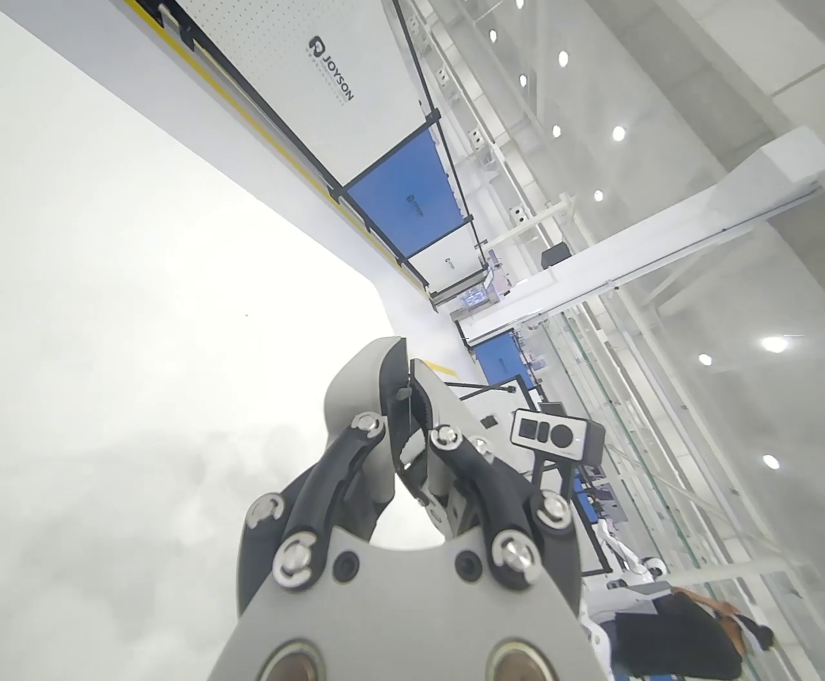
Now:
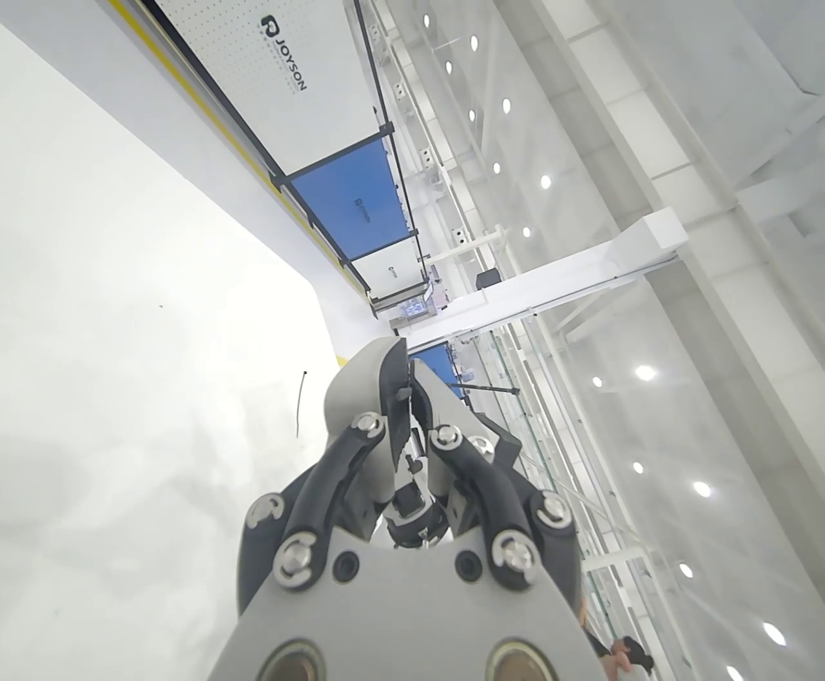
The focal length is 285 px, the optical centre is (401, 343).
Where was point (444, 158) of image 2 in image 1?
[495, 135]
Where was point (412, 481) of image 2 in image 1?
hidden
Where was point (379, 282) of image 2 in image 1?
[437, 276]
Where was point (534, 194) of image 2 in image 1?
[605, 150]
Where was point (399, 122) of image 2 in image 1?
[445, 108]
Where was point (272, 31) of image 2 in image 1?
[319, 50]
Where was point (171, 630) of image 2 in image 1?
hidden
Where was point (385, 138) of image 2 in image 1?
[432, 127]
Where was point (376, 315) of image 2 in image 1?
[436, 308]
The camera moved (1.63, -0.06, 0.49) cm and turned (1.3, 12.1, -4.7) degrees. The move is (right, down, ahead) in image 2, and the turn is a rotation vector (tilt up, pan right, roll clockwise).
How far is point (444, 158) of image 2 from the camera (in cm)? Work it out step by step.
Match in image 1: (495, 135)
Lens distortion: small
Without the rotation = (495, 135) rotated by (-1.3, -12.1, 4.7) degrees = (446, 160)
Shift in x = 446 - 444 = 2 px, too small to triangulate
Estimated depth ≈ 455.5 cm
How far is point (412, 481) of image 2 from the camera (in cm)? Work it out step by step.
Match in image 1: hidden, so can't triangulate
Estimated depth ≈ 26.6 cm
